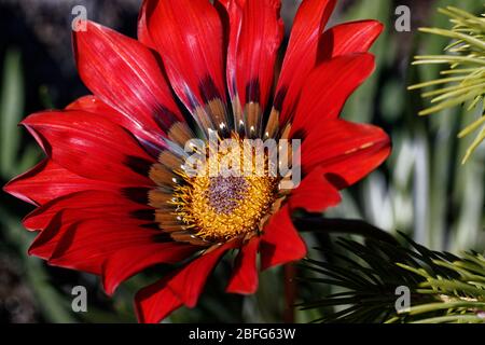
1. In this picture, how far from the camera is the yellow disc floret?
The depth of the yellow disc floret is 9.0 in.
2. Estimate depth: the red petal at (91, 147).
In this image, the depth of the red petal at (91, 147) is roughly 8.5 in.
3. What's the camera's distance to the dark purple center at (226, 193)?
The dark purple center at (226, 193) has a depth from the camera of 9.0 in.
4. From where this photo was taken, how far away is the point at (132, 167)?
Seen from the camera, the point at (132, 167) lies at a depth of 8.9 in.
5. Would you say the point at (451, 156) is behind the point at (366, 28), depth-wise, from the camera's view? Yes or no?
Yes
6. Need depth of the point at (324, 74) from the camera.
The z-distance from the camera to the point at (324, 74) is 7.6 in.
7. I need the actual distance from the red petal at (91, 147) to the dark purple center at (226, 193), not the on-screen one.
Measured point to point, the red petal at (91, 147) and the dark purple center at (226, 193) are 1.2 in apart.
